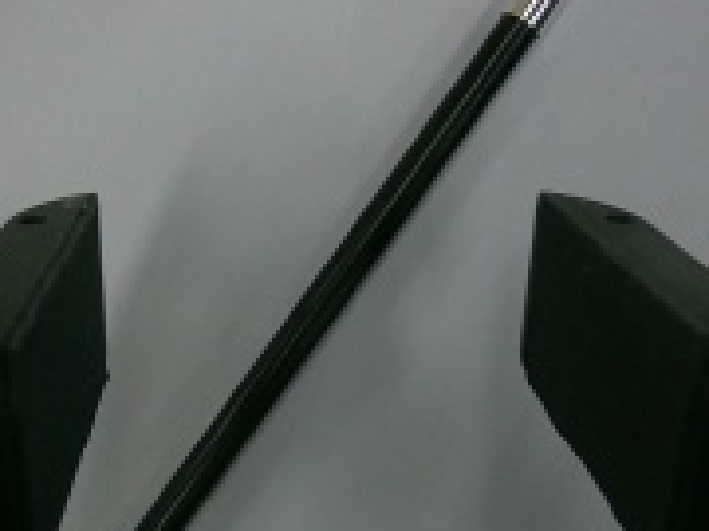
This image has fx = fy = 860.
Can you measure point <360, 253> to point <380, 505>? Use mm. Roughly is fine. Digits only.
38
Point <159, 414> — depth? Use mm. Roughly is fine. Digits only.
128
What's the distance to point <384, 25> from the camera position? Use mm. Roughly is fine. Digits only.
128
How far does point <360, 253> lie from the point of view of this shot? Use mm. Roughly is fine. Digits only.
129
